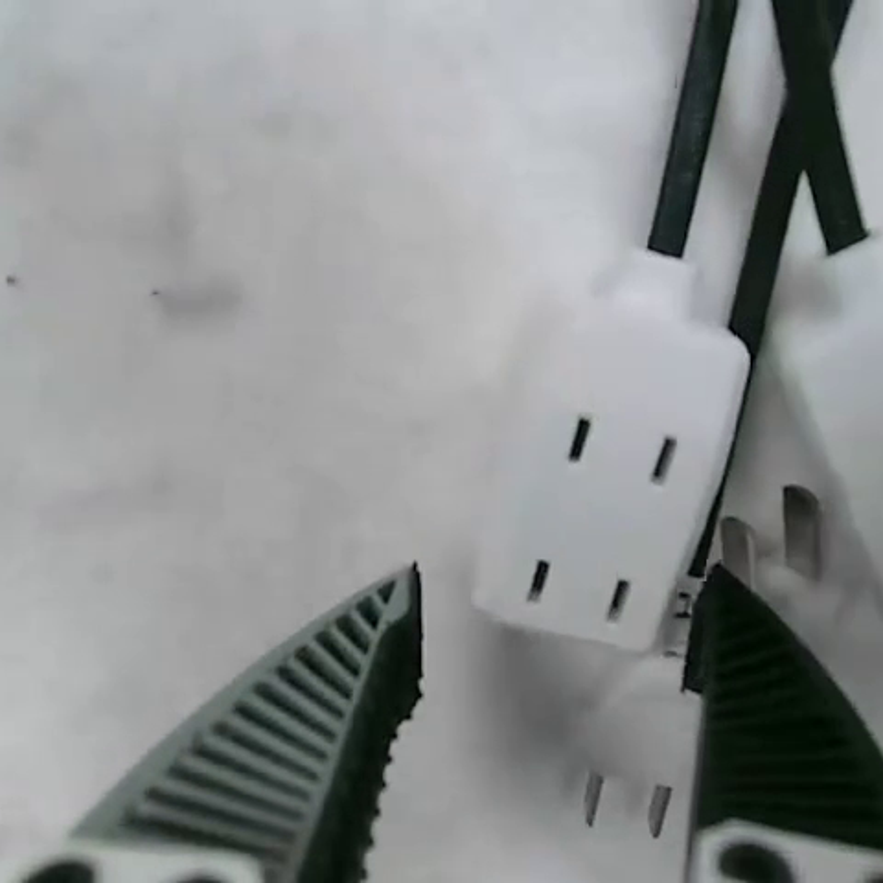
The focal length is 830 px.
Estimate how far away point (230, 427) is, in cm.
13.7
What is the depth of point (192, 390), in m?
0.14
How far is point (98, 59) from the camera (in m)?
0.12
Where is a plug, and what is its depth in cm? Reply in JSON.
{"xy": [615, 451], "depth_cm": 11.5}
